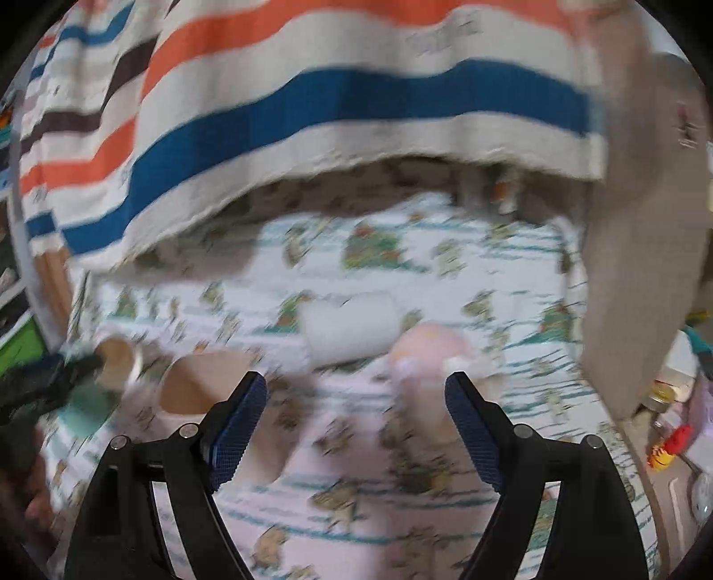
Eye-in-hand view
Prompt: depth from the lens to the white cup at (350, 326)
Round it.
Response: 28 cm.

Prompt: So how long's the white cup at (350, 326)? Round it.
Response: 11 cm.

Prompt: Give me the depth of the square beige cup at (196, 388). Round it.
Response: 18 cm.

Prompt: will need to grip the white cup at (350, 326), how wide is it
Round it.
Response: 7 cm.

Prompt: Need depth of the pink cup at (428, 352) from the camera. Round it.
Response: 22 cm.

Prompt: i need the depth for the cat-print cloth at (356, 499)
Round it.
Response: 17 cm.

